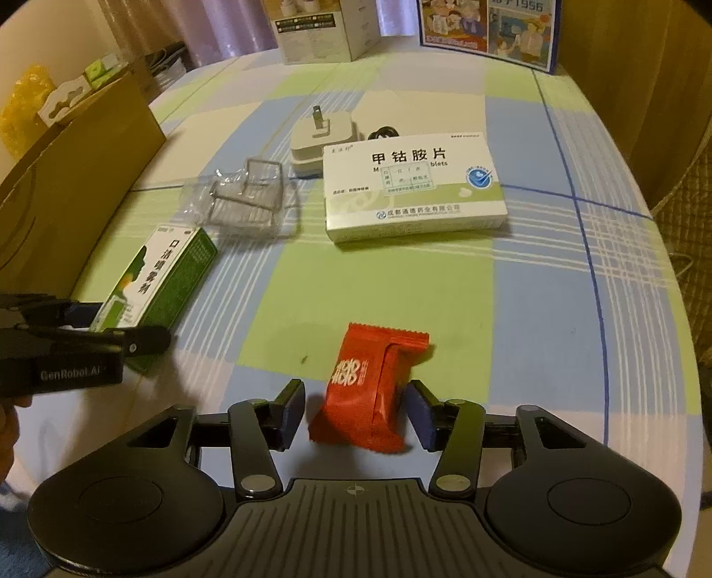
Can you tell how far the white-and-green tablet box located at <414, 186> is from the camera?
Looks like 20.7 cm.
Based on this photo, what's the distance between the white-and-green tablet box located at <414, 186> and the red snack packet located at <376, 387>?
Approximately 13.8 cm.
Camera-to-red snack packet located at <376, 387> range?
The camera is 13.6 cm from the red snack packet located at <376, 387>.
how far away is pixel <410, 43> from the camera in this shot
Its depth is about 43.6 cm.
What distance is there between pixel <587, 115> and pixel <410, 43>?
I get 33.2 cm.
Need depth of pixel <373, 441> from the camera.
About 13.7 cm from the camera.
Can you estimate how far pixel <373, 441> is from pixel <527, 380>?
It's about 9.3 cm.
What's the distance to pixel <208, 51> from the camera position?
Estimated at 114.6 cm.
